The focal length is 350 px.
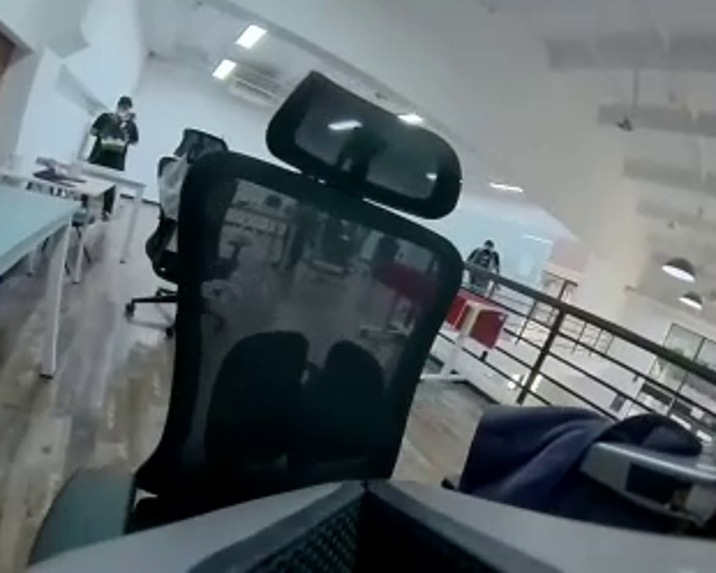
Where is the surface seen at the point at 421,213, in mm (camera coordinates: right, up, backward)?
(119, 137, -644)

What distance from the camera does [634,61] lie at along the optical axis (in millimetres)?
2438

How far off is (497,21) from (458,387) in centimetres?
340.1

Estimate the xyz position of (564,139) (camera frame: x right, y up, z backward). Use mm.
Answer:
(2483, 1796, -3719)

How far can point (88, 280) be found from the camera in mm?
2177

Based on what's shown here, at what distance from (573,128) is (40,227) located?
491.4 centimetres

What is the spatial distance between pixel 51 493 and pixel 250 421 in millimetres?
861

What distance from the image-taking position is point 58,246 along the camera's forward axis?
3.584ft

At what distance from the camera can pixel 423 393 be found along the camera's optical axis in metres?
2.41

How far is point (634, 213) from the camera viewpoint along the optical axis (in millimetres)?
4940

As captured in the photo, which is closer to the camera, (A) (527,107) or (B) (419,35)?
(B) (419,35)

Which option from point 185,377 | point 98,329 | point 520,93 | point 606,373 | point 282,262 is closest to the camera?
point 185,377

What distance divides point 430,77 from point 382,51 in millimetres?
507

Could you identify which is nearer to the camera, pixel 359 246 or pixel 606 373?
pixel 359 246

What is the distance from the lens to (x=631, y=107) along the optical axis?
3.23m

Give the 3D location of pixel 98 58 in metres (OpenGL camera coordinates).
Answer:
(-2.416, 2.175, -2.517)

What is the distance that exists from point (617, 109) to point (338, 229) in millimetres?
4765

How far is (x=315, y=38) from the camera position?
7.235 feet

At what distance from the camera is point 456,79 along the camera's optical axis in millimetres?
2854

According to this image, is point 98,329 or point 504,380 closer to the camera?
point 98,329

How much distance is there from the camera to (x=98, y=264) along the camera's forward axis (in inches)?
98.57

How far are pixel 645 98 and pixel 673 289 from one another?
3.14 meters

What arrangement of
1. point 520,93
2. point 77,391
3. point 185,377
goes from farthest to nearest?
point 520,93, point 77,391, point 185,377
